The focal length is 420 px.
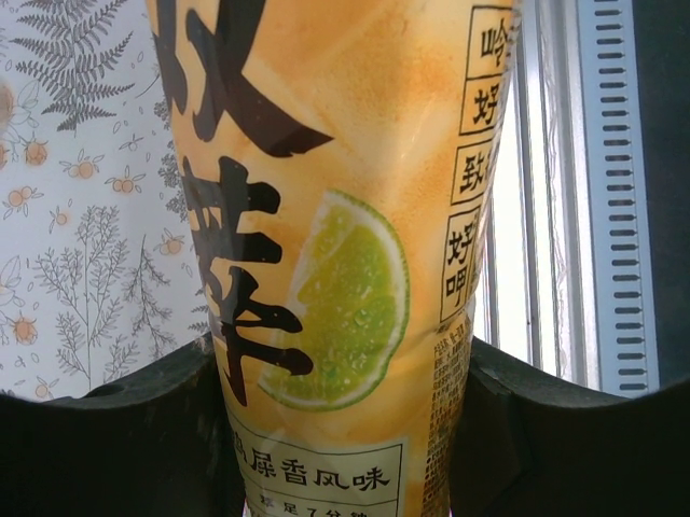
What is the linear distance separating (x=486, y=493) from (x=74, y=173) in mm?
361

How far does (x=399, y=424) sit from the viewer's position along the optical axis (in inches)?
2.95

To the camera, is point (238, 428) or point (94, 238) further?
point (94, 238)

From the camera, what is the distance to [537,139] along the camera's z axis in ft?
1.023

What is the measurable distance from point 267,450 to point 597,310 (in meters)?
0.297

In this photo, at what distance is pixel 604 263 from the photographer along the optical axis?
0.303 m

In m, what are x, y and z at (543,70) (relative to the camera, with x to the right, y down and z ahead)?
(0.153, -0.142, 0.314)

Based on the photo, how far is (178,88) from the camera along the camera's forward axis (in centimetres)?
5.9

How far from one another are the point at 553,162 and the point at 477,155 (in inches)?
11.42

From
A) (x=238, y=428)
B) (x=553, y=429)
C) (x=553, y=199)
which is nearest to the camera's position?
(x=553, y=429)

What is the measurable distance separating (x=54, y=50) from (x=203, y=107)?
381mm

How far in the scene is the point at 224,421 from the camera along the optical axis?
9.2 centimetres

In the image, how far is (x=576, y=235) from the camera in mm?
306

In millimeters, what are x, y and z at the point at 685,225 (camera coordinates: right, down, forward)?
(249, -24, 302)

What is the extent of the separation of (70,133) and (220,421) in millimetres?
335

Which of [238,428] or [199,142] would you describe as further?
[238,428]

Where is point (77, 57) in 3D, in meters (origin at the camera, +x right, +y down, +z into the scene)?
(-0.212, -0.162, 0.335)

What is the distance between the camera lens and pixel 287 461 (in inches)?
3.12

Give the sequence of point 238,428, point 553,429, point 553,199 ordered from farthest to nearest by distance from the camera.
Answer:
point 553,199 > point 238,428 > point 553,429

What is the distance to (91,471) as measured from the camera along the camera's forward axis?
0.051 metres

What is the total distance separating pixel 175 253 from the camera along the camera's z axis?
0.321 meters

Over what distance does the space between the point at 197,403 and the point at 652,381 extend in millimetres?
335

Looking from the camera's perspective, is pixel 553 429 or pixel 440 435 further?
pixel 440 435
